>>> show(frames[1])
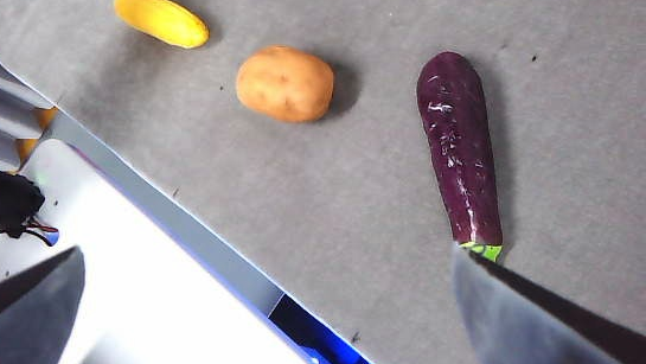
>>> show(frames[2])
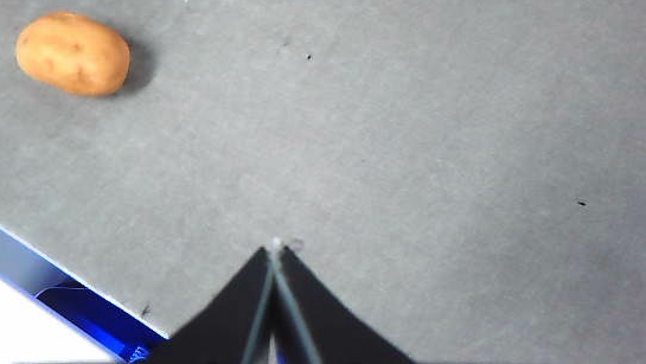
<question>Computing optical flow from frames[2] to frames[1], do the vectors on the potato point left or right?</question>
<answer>right</answer>
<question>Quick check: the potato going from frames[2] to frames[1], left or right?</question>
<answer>right</answer>
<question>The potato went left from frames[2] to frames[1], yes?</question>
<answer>no</answer>
